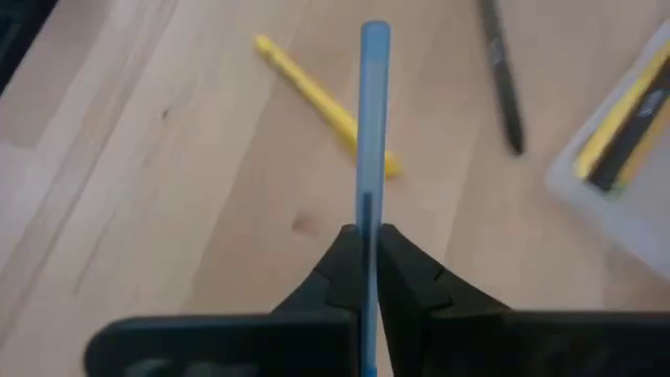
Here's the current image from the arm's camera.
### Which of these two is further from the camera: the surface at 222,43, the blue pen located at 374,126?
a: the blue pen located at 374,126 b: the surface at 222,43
b

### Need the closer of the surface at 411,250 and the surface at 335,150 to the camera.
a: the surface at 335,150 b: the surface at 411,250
b

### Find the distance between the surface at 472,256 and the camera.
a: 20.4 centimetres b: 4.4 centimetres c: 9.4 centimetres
a

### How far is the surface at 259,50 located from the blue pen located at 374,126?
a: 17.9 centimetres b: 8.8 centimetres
a

